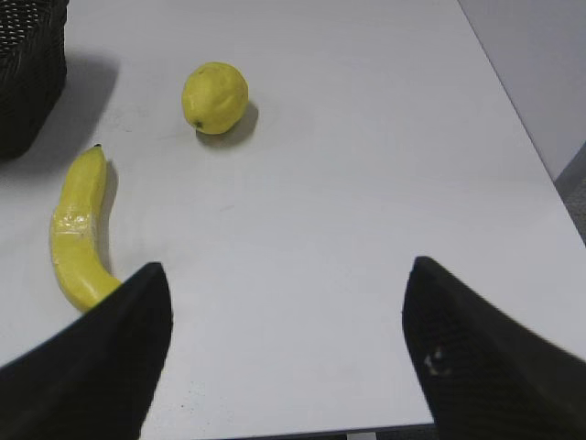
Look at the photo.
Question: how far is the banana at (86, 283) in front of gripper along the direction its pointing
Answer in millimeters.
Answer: ~174 millimetres

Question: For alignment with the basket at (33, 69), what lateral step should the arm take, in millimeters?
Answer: left by 220 millimetres

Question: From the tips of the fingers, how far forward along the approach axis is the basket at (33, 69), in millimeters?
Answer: ~318 millimetres

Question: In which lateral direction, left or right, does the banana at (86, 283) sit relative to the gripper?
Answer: left

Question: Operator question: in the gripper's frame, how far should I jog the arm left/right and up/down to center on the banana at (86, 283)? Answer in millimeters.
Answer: left by 142 millimetres / down by 112 millimetres

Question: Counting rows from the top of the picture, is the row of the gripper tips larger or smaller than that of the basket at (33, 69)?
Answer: larger

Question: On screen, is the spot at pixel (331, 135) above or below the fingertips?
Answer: above

